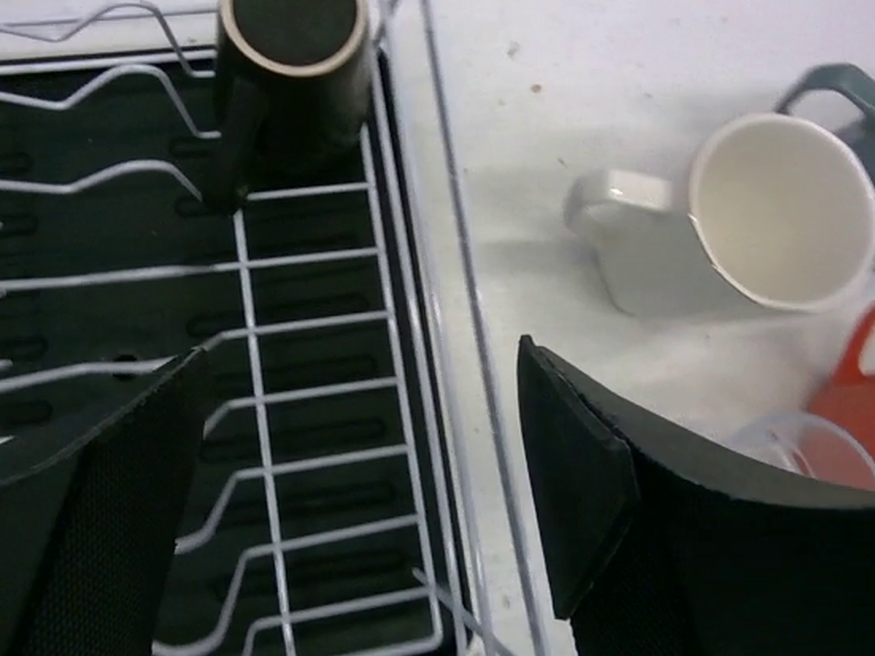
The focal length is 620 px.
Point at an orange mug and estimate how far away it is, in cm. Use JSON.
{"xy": [855, 399], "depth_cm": 31.1}
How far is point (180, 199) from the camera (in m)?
0.308
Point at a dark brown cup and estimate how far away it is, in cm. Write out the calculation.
Pixel: (294, 64)
Edges: (216, 71), (368, 86)
Size in pixels = √((368 - 216)² + (86 - 71)²) = 153 px
True size ≈ 5.6 cm
Depth = focal length × true size / size in pixels = 620 × 5.6 / 153 = 22.7 cm
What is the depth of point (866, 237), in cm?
25.0
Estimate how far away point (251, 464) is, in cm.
29.0
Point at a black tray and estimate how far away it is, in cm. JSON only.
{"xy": [131, 223], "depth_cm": 30.4}
